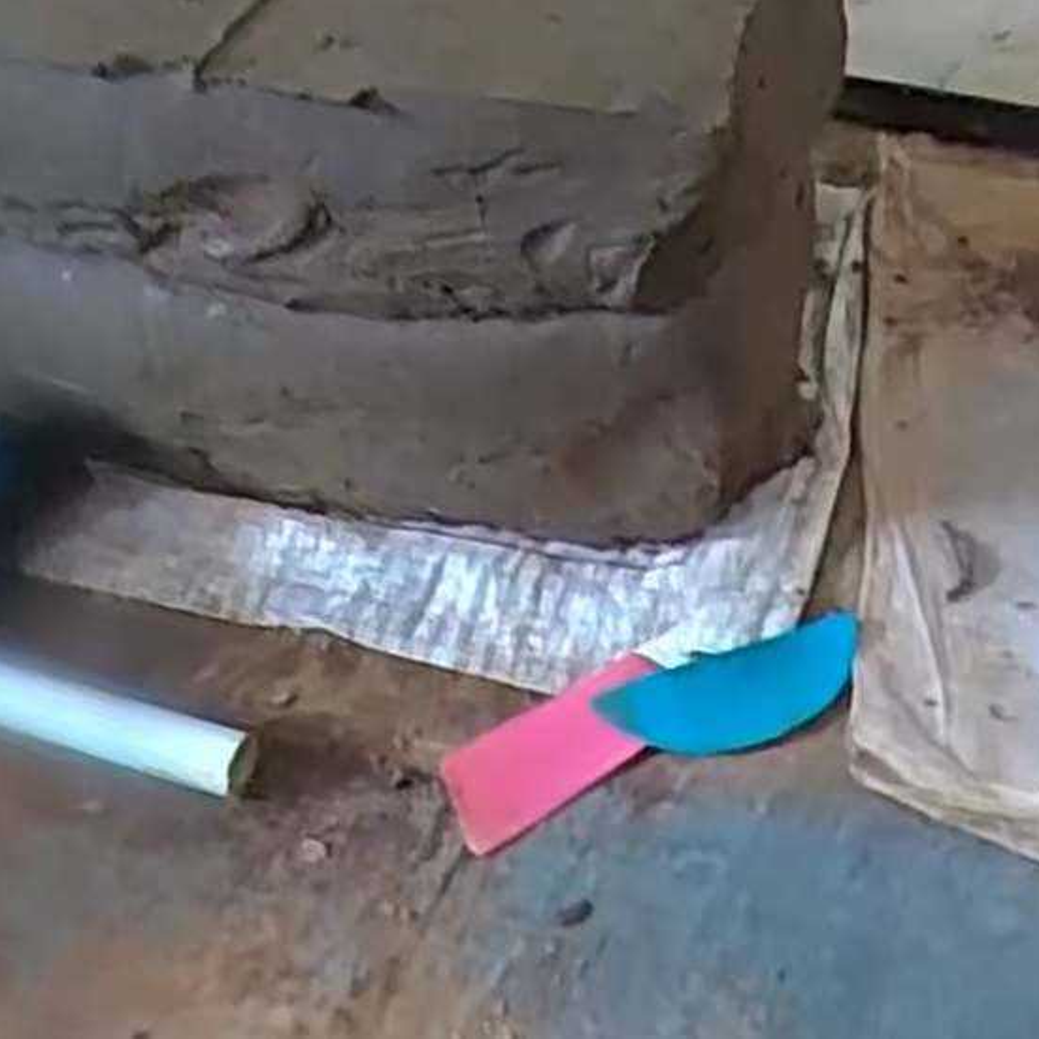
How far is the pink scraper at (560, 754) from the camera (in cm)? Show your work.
Endpoints: (445, 788), (656, 668)
Real size ≈ 9.8 cm
Size in the image = √((656 − 445)² + (788 − 668)²) = 243 px
Focal length ≈ 1500 px
Distance = focal length × real size / size in the image = 1500 × 9.8 / 243 = 60.5 cm
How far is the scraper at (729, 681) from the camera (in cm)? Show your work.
Endpoints: (596, 713), (858, 629)
Real size ≈ 11.2 cm
Size in the image = √((858 − 596)² + (713 − 629)²) = 275 px
Distance = focal length × real size / size in the image = 1500 × 11.2 / 275 = 61.1 cm
